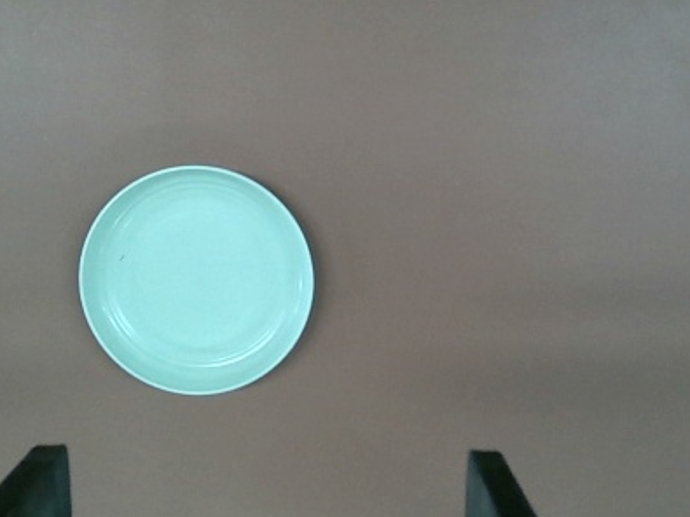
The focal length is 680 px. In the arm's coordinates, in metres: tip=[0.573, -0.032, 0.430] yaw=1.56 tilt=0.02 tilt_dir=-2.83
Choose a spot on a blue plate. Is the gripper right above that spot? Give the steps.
Blue plate: at (196, 273)
Where the gripper would land: (304, 243)
Gap right in the picture ≈ -0.096 m
Gap up in the picture ≈ -0.028 m
Picture right, in the arm's axes = (cos(yaw), sin(yaw)) = (cos(1.56), sin(1.56)) = (0.011, 1.000)
Picture up, in the arm's axes = (-sin(yaw), cos(yaw)) = (-1.000, 0.011)
Move = gap right × picture right + gap up × picture up = -0.096 × (0.011, 1.000) + (-0.028) × (-1.000, 0.011) = (0.027, -0.096) m
Target = tip + move = (0.573, -0.032) + (0.027, -0.096) = (0.600, -0.128) m
Length of the move = √(0.027² + (-0.096)²) = 0.100 m
Lined up (within 0.02 m)? 0.100 ≥ 0.02, so no
